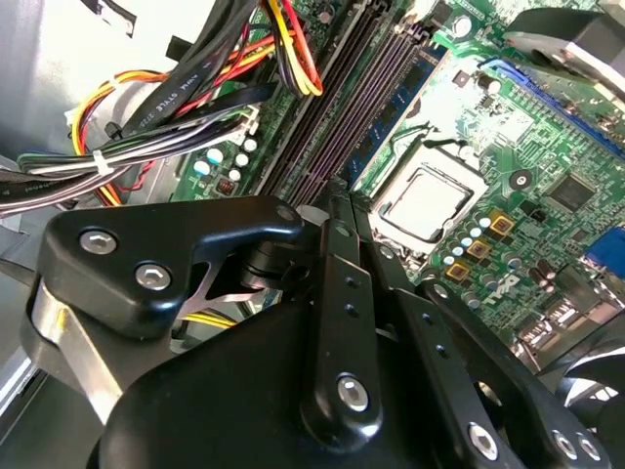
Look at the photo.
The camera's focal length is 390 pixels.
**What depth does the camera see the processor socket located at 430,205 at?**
8.1 inches

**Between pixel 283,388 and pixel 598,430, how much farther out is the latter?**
4.2 inches

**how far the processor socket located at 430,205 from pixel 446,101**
2.1 inches

